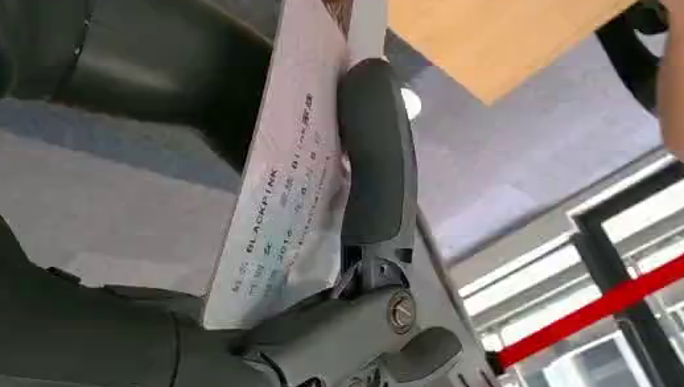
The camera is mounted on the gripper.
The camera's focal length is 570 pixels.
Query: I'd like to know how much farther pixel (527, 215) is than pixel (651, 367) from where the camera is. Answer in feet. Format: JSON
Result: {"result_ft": 1.4}
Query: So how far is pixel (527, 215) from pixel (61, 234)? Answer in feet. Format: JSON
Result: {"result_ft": 7.6}
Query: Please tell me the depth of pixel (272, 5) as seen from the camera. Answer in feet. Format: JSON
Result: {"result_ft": 4.4}
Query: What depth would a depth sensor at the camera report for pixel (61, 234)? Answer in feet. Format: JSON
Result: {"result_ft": 6.3}
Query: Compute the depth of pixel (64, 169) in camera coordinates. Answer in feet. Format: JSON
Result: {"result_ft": 5.4}
